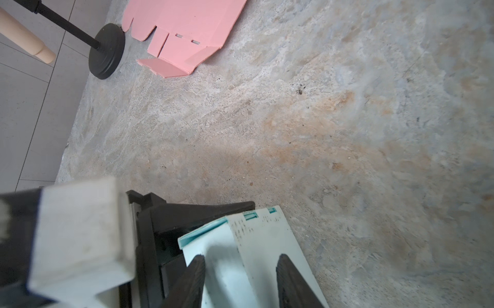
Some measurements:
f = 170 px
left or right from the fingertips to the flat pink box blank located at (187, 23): Left.
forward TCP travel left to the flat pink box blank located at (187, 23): 29 cm.
